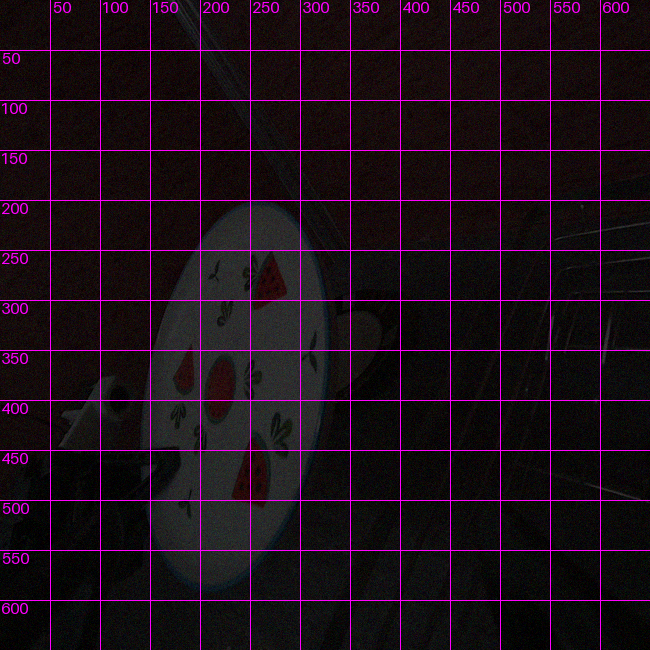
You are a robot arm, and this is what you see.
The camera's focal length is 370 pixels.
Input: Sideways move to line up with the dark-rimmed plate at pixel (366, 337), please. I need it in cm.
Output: right 10.5
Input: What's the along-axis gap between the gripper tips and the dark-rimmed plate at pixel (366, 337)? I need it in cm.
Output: 37.8
